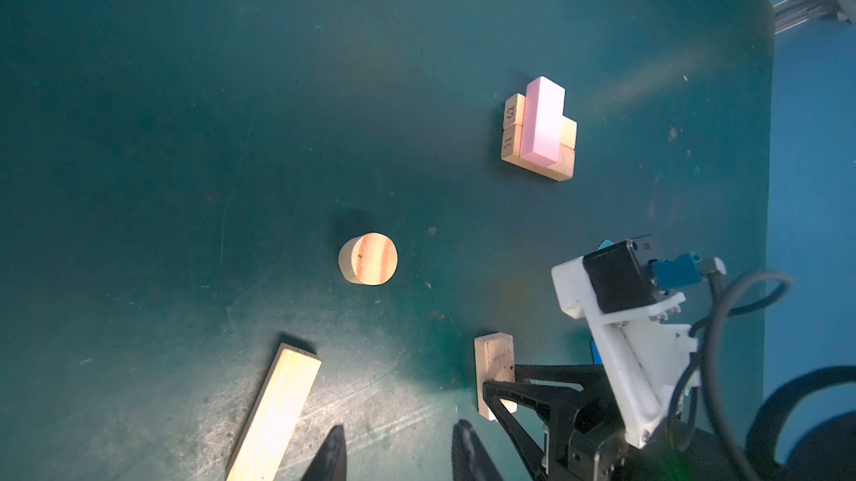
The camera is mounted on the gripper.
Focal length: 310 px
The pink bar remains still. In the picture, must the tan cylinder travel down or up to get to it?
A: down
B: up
B: up
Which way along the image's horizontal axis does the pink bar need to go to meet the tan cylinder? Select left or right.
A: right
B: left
B: left
